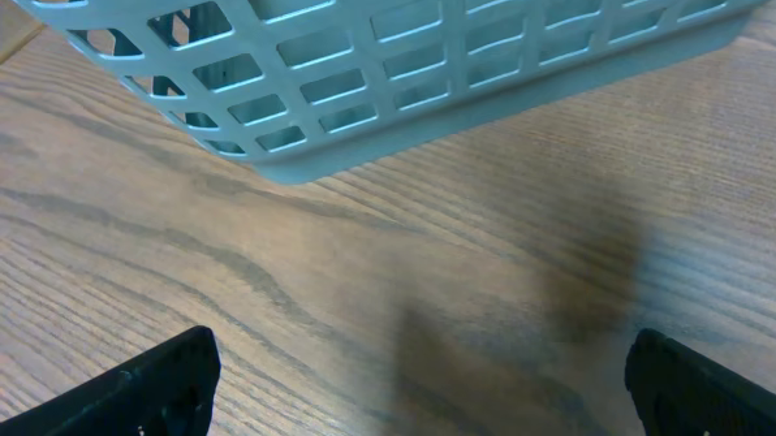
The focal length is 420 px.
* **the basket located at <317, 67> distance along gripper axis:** 10 centimetres
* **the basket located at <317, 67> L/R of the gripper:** Left
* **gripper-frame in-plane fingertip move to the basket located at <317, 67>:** 4 centimetres left / 5 centimetres up
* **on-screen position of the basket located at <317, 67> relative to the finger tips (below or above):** Above
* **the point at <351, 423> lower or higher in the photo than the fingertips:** Lower
